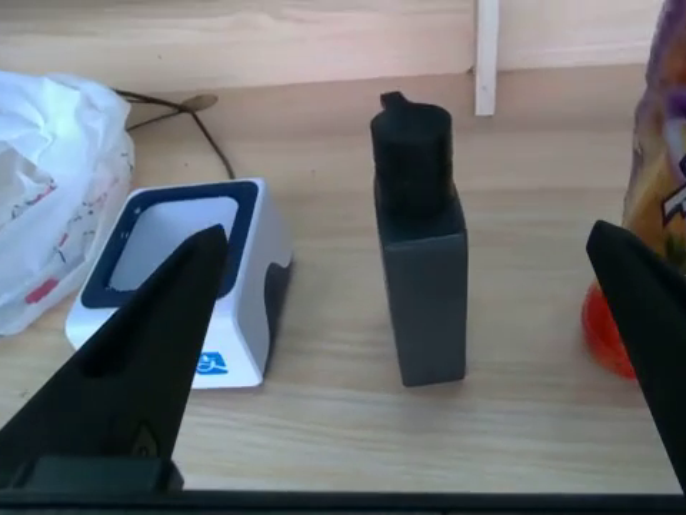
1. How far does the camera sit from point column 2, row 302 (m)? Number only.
0.319
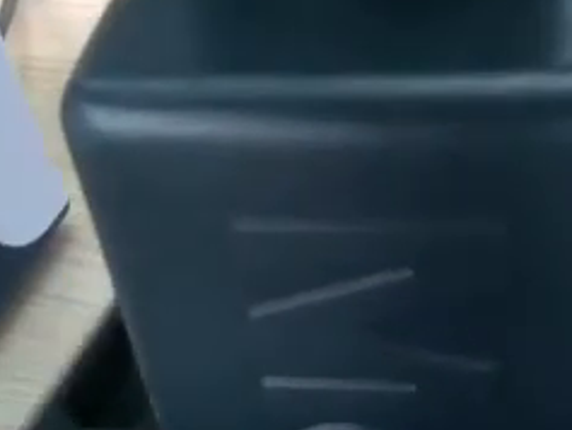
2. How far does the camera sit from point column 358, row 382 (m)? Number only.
0.062
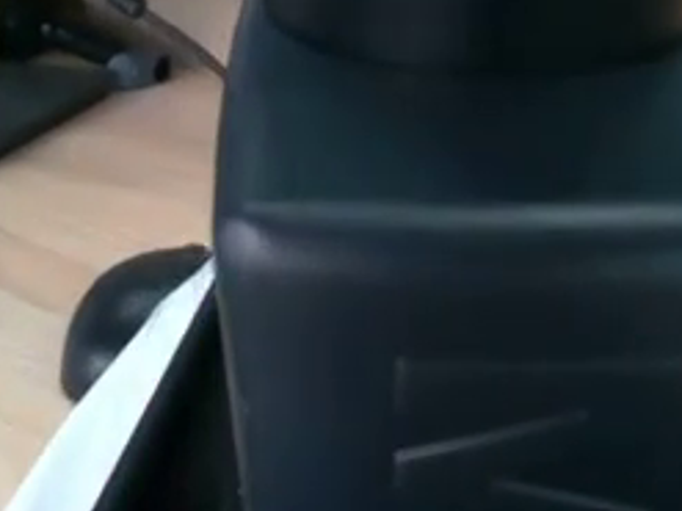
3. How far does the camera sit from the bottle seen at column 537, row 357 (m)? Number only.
0.052
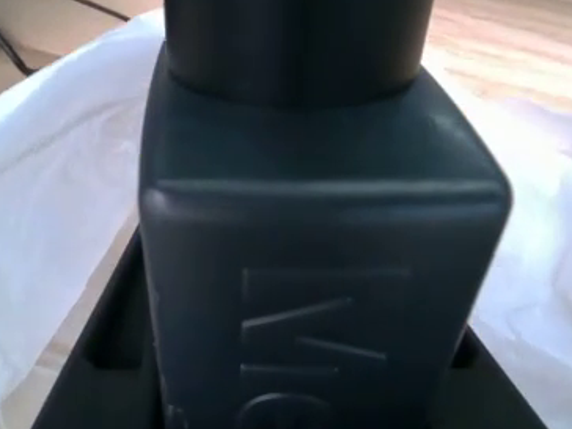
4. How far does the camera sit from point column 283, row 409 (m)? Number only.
0.065
